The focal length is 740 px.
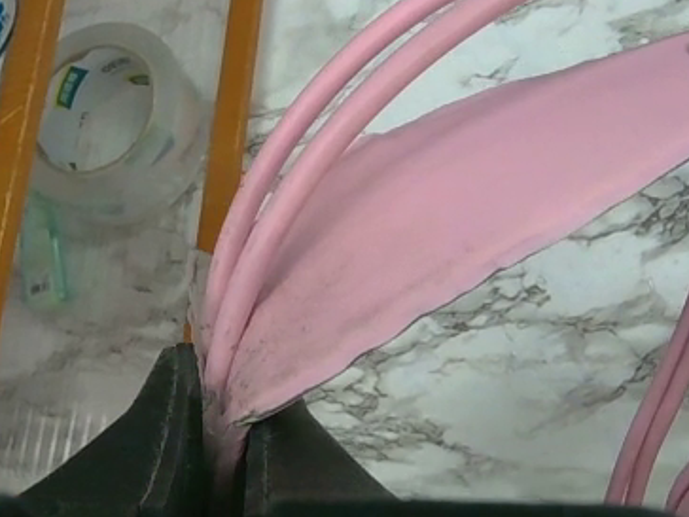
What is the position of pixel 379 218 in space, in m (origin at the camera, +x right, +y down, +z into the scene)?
(0.005, -0.006, 0.114)

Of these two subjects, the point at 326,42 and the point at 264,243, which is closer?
the point at 264,243

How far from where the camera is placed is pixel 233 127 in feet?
1.43

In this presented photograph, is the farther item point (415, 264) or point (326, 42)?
point (326, 42)

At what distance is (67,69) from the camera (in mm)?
431

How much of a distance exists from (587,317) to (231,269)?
1.012 ft

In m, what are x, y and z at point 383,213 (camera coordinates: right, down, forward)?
(0.006, -0.007, 0.115)

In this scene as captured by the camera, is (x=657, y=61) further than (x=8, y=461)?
No

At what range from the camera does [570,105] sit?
12.0 centimetres

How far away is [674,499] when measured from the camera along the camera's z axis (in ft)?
0.70

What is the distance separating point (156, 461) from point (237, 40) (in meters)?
0.40

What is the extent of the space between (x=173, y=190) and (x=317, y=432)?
35.2 cm

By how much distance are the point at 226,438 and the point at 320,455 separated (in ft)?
0.06

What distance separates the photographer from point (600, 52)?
1.409 ft

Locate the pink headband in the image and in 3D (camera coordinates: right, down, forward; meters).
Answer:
(508,169), at (0.024, -0.013, 0.113)

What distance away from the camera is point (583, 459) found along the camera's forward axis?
37.2 centimetres

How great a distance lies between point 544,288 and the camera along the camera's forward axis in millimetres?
399

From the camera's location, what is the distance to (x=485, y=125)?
0.12 m
